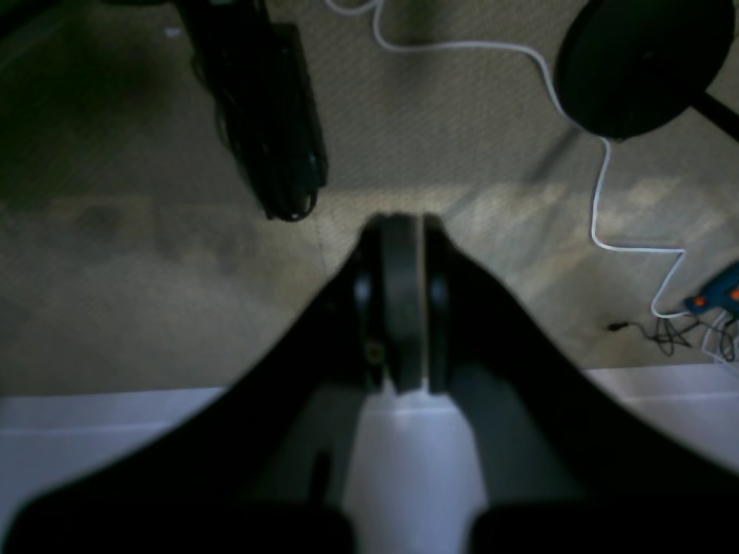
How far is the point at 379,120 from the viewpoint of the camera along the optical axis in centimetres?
34.4

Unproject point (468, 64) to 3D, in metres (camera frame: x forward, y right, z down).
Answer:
(0.311, 0.075, -0.160)

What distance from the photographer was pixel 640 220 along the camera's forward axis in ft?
1.354

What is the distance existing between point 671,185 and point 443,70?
257 mm

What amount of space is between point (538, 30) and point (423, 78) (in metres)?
0.090

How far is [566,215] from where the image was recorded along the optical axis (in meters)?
0.407

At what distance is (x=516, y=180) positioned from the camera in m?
0.380

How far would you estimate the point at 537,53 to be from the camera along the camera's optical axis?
0.997 ft

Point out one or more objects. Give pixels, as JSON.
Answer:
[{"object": "table", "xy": [129, 318]}, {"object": "white cord", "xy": [597, 193]}, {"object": "blue-orange glue gun", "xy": [725, 292]}]

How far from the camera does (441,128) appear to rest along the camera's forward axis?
0.347 meters

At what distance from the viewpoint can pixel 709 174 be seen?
372 millimetres

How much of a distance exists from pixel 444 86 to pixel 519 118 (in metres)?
0.070

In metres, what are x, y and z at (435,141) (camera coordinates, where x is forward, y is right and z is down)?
(0.356, 0.057, -0.116)

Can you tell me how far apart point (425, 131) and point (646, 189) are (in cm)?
23.0

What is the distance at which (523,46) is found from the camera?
300mm
